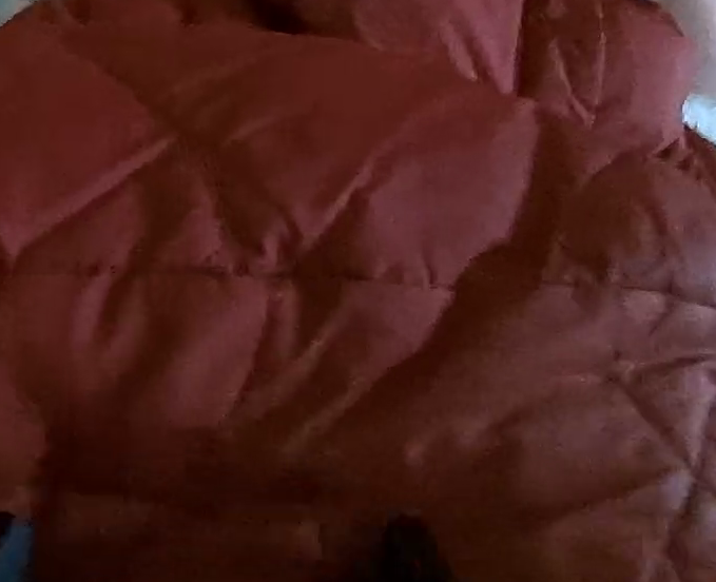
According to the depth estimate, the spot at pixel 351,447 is 0.115 metres from the camera.
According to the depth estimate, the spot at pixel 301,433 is 0.114 metres from the camera.
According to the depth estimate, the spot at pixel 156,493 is 0.106 metres from the camera.
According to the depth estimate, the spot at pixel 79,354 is 0.104 metres from the camera.
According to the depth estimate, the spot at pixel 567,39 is 0.260 metres from the camera.
